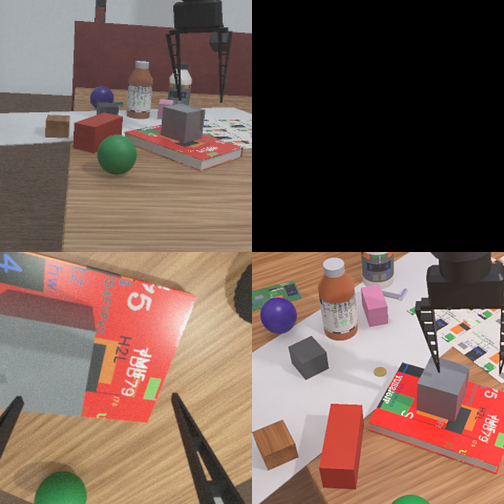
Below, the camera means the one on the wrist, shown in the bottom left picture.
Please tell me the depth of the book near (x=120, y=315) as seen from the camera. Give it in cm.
15.8
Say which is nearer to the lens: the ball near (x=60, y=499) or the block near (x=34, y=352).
block
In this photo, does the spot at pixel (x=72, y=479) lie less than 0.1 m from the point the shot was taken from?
no
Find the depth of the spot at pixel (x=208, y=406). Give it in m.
0.243
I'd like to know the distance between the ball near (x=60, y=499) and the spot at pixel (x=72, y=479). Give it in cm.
2.4
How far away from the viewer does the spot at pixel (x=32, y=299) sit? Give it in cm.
13.0
